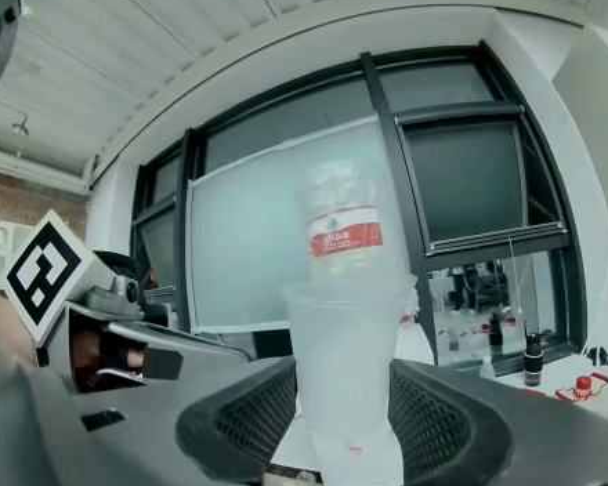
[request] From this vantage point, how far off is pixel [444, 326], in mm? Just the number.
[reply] 1067
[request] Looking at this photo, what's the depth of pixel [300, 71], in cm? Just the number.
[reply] 141.8
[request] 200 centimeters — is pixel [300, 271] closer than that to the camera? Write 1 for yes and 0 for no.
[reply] 1
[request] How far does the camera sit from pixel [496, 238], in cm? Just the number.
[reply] 75.0
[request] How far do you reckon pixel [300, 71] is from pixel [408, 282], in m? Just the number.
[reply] 1.751
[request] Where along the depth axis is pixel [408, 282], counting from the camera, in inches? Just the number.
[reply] 18.6
